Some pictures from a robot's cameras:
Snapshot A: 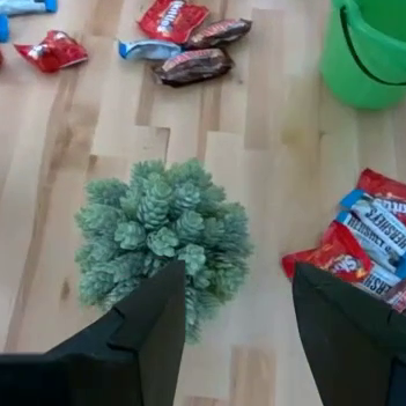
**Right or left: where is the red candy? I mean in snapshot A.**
right

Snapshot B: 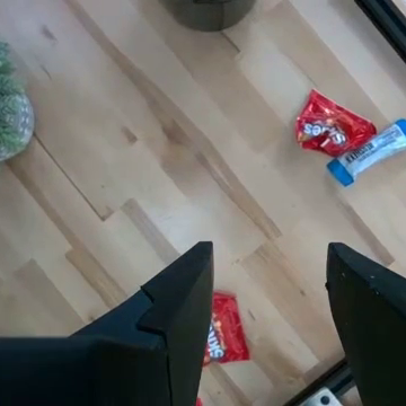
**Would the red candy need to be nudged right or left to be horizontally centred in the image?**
left

